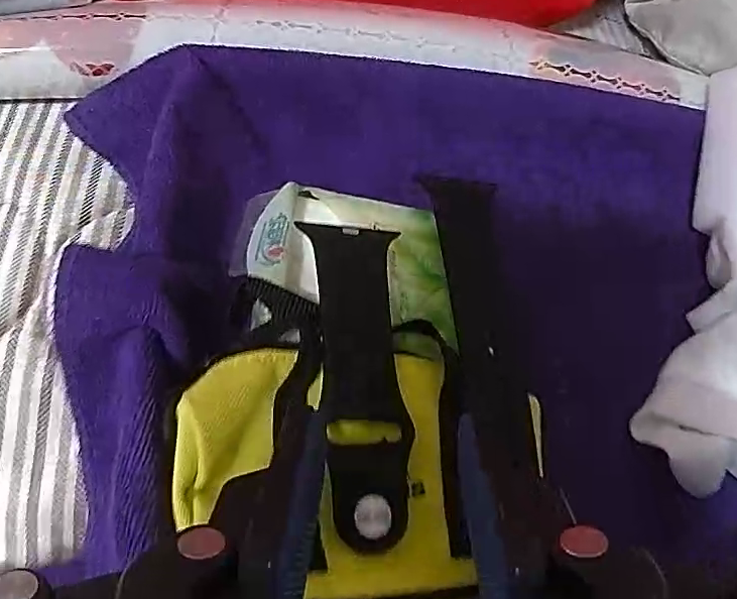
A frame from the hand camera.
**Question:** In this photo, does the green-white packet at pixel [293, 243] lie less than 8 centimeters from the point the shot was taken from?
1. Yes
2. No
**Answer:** 2.

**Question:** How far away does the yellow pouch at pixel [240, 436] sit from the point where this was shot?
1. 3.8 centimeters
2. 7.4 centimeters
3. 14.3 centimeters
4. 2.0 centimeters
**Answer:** 3.

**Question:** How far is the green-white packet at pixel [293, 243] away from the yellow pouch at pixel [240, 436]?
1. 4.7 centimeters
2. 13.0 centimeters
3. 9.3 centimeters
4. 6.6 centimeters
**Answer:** 4.

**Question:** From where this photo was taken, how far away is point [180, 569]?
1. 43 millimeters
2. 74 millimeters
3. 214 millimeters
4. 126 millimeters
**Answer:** 2.

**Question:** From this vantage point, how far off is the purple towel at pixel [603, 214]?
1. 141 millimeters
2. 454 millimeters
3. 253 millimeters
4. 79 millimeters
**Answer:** 3.

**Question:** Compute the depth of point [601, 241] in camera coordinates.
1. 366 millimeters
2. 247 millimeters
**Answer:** 2.

